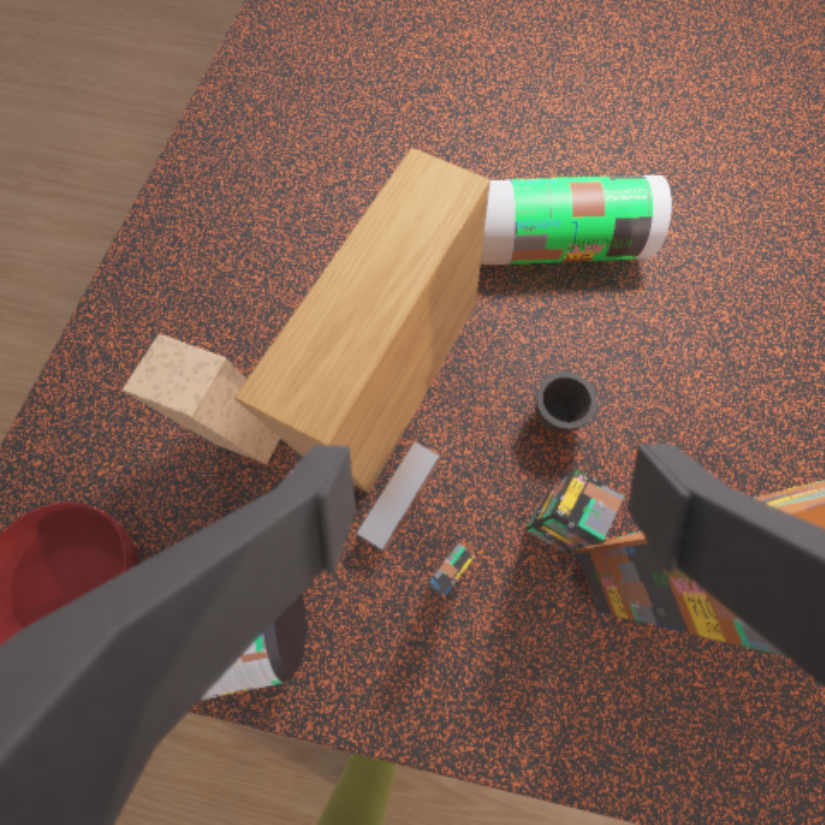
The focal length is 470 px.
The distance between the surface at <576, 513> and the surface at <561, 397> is 14.2 centimeters.
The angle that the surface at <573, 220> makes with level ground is 41 degrees.
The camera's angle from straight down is 19 degrees.
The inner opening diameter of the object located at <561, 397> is 3.7 centimeters.
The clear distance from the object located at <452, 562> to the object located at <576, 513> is 4.9 centimeters.
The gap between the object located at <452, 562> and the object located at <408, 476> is 4.0 centimeters.
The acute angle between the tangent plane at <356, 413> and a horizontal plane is 89 degrees.
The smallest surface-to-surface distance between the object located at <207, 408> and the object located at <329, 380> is 3.1 centimeters.
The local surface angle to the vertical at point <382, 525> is 89 degrees.
